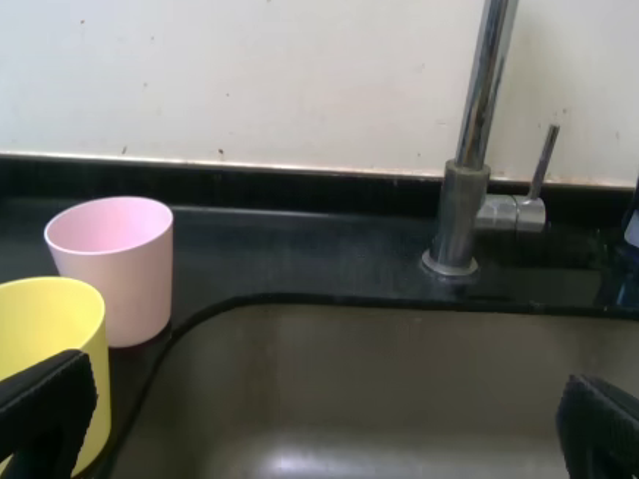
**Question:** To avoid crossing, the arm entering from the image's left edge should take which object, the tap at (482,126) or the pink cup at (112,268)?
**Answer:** the pink cup

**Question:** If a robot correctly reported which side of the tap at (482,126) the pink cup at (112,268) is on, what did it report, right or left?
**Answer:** left

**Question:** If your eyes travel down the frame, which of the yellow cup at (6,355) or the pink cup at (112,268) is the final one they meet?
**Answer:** the yellow cup

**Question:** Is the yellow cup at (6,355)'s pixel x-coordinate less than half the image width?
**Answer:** yes

